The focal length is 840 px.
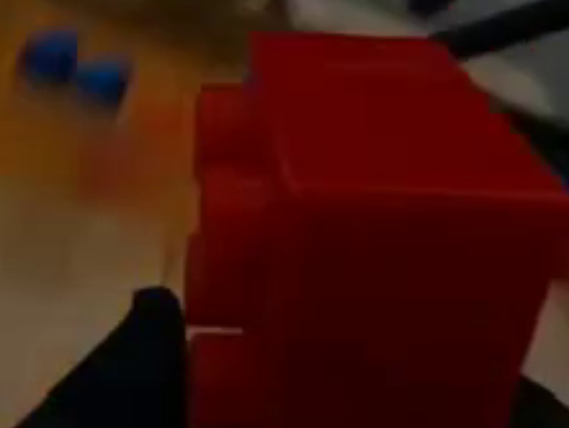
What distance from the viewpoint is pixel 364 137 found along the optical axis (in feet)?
0.242

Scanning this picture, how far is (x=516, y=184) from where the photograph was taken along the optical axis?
0.220 feet

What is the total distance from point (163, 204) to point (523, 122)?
1.259 ft

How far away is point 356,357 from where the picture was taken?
71mm

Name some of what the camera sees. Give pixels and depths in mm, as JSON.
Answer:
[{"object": "red studded brick", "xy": [369, 241], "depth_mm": 66}]

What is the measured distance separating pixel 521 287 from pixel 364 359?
0.045ft

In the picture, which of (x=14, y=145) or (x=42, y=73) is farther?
(x=42, y=73)

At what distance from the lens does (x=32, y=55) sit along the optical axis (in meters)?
0.488

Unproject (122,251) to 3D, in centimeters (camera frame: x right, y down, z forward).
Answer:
(-8.9, 2.0, 44.8)

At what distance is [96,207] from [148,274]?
5.2cm

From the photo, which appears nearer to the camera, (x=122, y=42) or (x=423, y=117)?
(x=423, y=117)

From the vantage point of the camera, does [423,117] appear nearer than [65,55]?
Yes

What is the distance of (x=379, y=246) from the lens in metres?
0.066

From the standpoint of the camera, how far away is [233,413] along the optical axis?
3.17 inches

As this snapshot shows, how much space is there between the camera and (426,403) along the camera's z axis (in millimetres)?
73

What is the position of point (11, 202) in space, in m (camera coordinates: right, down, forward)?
(-0.148, -0.006, 0.439)

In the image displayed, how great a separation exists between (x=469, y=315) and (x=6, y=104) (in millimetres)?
403

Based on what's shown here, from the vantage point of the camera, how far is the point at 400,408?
2.87 inches
